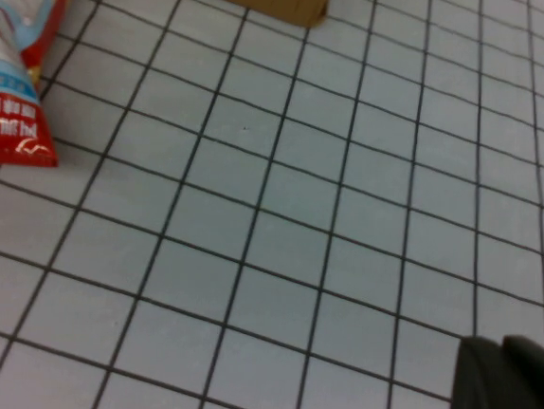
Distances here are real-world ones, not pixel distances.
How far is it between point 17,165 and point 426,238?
0.819ft

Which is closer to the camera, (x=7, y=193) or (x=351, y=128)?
(x=7, y=193)

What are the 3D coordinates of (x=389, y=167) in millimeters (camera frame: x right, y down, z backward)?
(80, -25, -394)

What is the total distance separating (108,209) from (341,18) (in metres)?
0.25

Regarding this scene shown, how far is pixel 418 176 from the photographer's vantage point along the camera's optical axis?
39.7 centimetres

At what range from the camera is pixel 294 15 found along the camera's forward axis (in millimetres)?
436

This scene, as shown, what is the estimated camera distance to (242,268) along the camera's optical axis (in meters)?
0.33

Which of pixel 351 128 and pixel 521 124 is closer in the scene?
pixel 351 128

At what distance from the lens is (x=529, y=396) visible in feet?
0.30

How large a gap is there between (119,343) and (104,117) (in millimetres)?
145

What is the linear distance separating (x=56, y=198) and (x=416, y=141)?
245mm

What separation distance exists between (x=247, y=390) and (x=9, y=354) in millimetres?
116

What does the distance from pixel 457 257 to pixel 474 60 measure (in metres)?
0.20

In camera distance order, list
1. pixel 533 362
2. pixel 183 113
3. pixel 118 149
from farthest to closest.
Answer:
1. pixel 183 113
2. pixel 118 149
3. pixel 533 362

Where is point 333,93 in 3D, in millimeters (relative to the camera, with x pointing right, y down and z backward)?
(44, -80, -419)

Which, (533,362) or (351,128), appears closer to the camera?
(533,362)

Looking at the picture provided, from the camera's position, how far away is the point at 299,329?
315 mm

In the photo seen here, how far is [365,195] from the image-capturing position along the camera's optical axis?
1.234 feet

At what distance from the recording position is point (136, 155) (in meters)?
0.35

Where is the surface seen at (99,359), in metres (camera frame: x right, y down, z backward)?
(-0.085, 0.076, -0.280)

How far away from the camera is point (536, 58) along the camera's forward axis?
50.4 cm

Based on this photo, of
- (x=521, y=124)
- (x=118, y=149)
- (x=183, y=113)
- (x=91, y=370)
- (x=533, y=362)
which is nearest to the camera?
(x=533, y=362)

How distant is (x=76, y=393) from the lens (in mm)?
270
